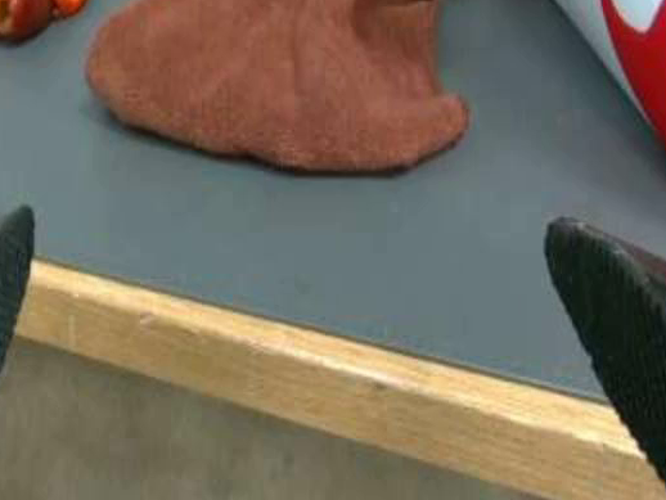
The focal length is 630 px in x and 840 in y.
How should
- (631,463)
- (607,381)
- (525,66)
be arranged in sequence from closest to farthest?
(607,381)
(631,463)
(525,66)

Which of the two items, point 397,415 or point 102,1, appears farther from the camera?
point 102,1

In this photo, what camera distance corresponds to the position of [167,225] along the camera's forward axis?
222 mm

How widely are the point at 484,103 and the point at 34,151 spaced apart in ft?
0.681

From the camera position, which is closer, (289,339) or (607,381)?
(607,381)

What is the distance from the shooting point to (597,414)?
7.48 inches

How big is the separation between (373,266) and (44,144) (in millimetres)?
143

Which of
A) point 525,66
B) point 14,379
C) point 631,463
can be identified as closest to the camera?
point 631,463

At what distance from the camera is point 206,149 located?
25.1 cm

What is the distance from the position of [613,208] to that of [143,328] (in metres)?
0.183

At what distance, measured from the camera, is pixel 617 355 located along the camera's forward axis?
0.113 meters

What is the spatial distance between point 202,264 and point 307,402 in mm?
50

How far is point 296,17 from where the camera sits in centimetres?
26.9

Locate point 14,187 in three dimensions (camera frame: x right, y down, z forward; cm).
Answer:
(-12.3, -1.8, 22.5)

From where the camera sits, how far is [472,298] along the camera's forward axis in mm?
215

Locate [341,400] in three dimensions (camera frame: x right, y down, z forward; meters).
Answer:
(0.002, 0.034, 0.195)

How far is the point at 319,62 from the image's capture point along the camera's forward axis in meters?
0.253

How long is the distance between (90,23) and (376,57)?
0.535ft

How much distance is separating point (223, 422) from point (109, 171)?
36.69 inches

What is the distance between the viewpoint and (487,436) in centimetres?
19.0

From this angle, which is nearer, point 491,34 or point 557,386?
point 557,386

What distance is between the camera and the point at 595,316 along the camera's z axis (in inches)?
4.67

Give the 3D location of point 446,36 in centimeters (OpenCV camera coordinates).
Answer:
(6.3, -9.1, 36.4)
